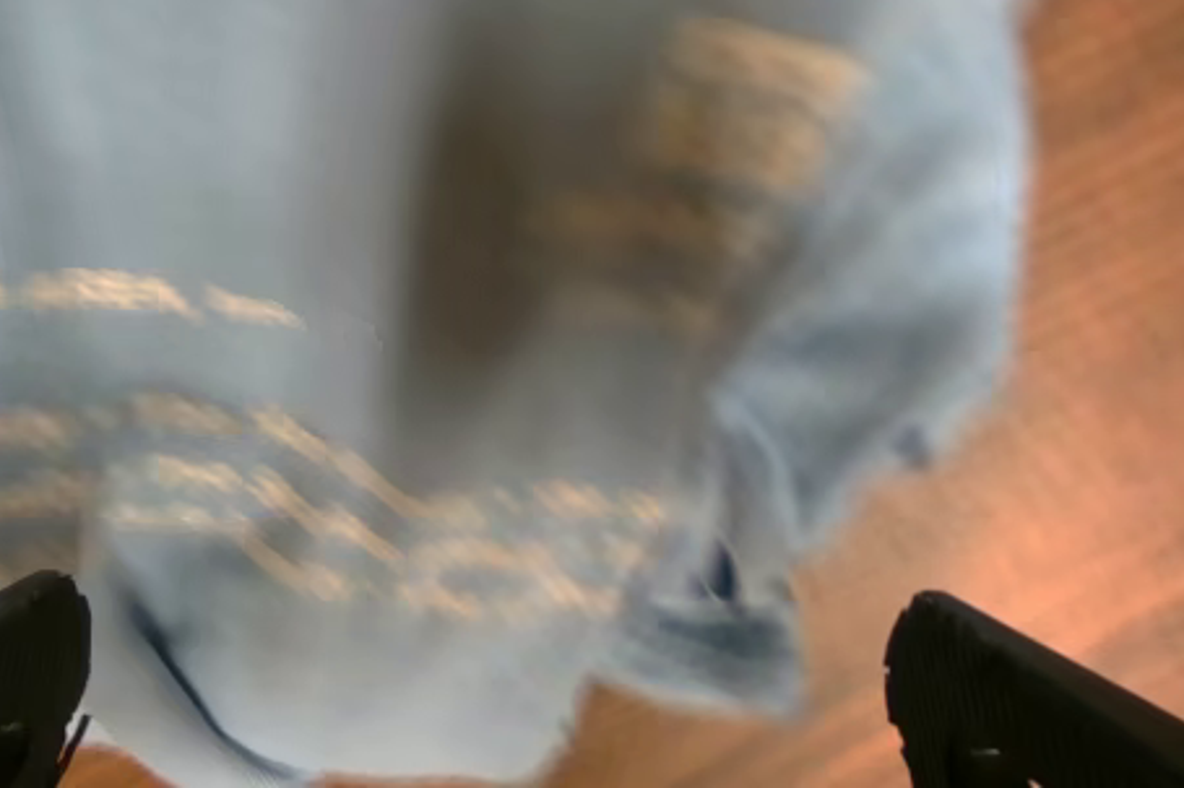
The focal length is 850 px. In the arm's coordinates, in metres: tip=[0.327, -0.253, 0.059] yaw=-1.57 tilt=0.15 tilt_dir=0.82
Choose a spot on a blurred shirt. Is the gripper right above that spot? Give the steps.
Blurred shirt: pixel (310, 295)
Spot straight below the gripper: (526, 393)
Gap right in the image ~ -0.038 m
Gap up in the image ~ 0.018 m
Image right, in the arm's axes = (cos(yaw), sin(yaw)) = (cos(-1.57), sin(-1.57)) = (0.001, -1.000)
Image up, in the arm's axes = (-sin(yaw), cos(yaw)) = (1.000, 0.001)
Move = gap right * image right + gap up * image up = -0.038 * (0.001, -1.000) + 0.018 * (1.000, 0.001) = (0.018, 0.038) m
New position = tip + move = (0.327, -0.253) + (0.018, 0.038) = (0.345, -0.215) m
Length of the move = sqrt(0.018**2 + 0.038**2) = 0.042 m
Lined up (within 0.02 m)? 0.042 >= 0.02, so no
